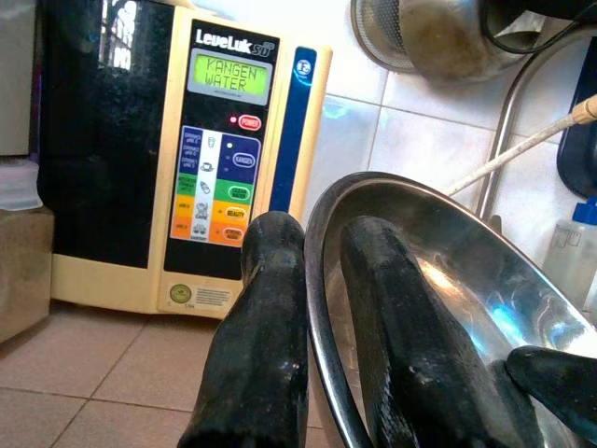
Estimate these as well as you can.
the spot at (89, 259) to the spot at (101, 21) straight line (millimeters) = 196
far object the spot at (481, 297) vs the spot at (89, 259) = spot at (89, 259)
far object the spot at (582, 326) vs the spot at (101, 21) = spot at (101, 21)
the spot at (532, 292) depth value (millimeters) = 187
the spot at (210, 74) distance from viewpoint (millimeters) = 312
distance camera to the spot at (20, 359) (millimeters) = 279
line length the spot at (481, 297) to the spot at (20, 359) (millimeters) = 322
